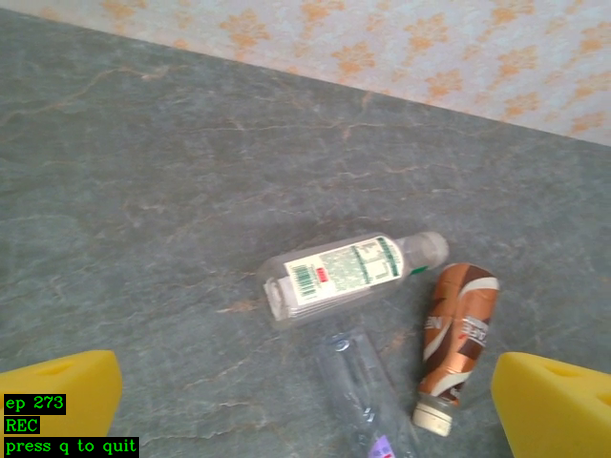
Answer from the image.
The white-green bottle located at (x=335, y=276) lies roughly 229 mm from the fingertips.
